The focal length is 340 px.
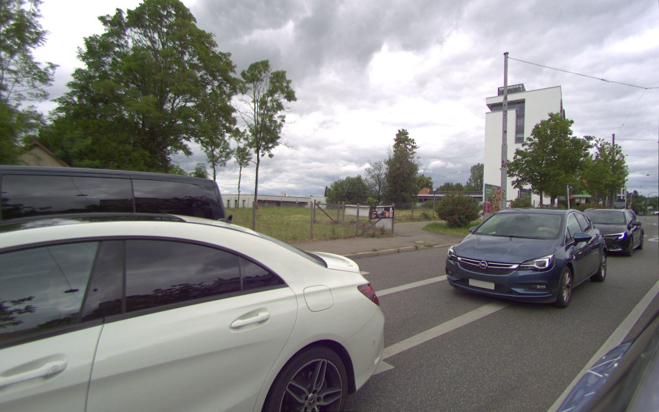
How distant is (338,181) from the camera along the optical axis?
188 ft

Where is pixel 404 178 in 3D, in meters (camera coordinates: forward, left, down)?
(59.97, -13.92, -4.03)

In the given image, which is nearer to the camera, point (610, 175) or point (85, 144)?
point (85, 144)

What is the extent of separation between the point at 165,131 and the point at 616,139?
5604 cm

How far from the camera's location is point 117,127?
21.9 metres

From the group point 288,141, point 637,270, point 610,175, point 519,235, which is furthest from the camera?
point 610,175

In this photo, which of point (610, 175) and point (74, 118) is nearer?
point (74, 118)

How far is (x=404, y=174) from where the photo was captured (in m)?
58.9

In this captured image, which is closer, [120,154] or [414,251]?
[414,251]

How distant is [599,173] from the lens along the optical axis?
36766mm

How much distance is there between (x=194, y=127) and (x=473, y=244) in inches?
1075

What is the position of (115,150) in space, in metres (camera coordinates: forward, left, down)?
(21.11, 12.98, -3.10)

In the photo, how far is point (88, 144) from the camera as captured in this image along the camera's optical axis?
1995 centimetres

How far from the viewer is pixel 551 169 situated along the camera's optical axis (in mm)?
25554

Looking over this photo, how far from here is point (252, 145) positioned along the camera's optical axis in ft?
109

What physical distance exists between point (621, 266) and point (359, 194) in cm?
4888

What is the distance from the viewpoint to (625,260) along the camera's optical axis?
9265 mm

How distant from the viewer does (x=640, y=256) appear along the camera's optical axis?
33.2 feet

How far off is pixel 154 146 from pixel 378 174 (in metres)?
40.4

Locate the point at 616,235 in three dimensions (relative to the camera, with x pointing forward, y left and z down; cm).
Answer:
(1027, -878, 96)

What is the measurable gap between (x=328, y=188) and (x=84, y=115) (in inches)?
1508

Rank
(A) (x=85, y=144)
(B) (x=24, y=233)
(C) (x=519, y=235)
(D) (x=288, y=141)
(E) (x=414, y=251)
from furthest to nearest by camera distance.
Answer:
1. (D) (x=288, y=141)
2. (A) (x=85, y=144)
3. (E) (x=414, y=251)
4. (C) (x=519, y=235)
5. (B) (x=24, y=233)

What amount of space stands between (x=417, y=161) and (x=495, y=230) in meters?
64.5
